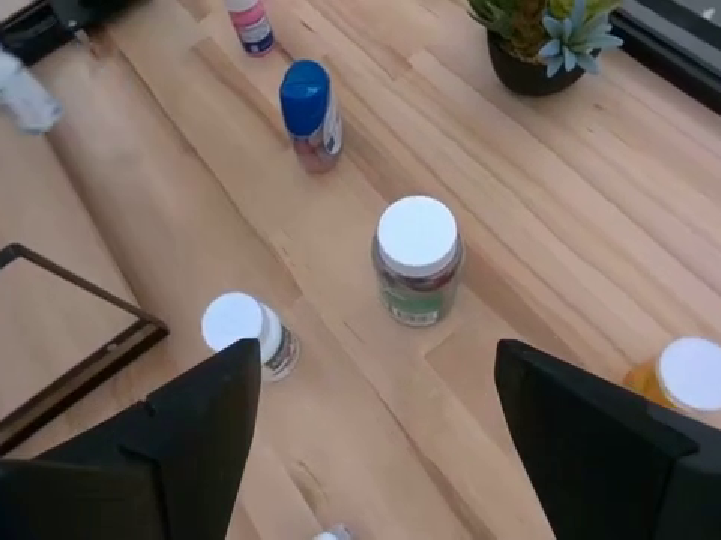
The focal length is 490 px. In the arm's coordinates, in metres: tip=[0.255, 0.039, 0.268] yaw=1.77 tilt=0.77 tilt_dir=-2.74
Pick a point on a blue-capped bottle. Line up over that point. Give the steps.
Blue-capped bottle: at (308, 102)
Where the gripper would land: (425, 443)
Error right in the image: about -0.073 m
Error up in the image: about 0.258 m
Image right, in the arm's axes = (cos(yaw), sin(yaw)) = (cos(1.77), sin(1.77)) = (-0.198, 0.980)
Image up, in the arm's axes = (-sin(yaw), cos(yaw)) = (-0.980, -0.198)
Move = error right * image right + error up * image up = -0.073 * (-0.198, 0.980) + 0.258 * (-0.980, -0.198) = (-0.238, -0.123) m
Target = tip + move = (0.255, 0.039) + (-0.238, -0.123) = (0.017, -0.084) m
Length of the move = sqrt((-0.238)^2 + (-0.123)^2) = 0.268 m
Already lined up (within 0.02 m)? 0.268 >= 0.02, so no
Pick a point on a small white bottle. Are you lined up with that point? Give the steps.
Small white bottle: at (5, 83)
Where the gripper would land: (425, 443)
Error right in the image: about -0.314 m
Error up in the image: about 0.272 m
Image right, in the arm's axes = (cos(yaw), sin(yaw)) = (cos(1.77), sin(1.77)) = (-0.198, 0.980)
Image up, in the arm's axes = (-sin(yaw), cos(yaw)) = (-0.980, -0.198)
Move = error right * image right + error up * image up = -0.314 * (-0.198, 0.980) + 0.272 * (-0.980, -0.198) = (-0.204, -0.362) m
Target = tip + move = (0.255, 0.039) + (-0.204, -0.362) = (0.051, -0.323) m
Length of the move = sqrt((-0.204)^2 + (-0.362)^2) = 0.416 m
Lined up (within 0.02 m)? 0.416 >= 0.02, so no
